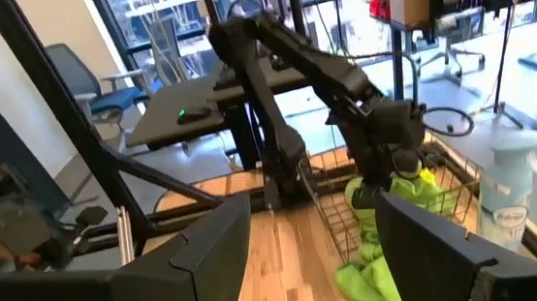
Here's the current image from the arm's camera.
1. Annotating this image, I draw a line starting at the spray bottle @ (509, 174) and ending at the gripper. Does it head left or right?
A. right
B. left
B. left
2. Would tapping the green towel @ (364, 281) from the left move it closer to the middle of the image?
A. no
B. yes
A. no
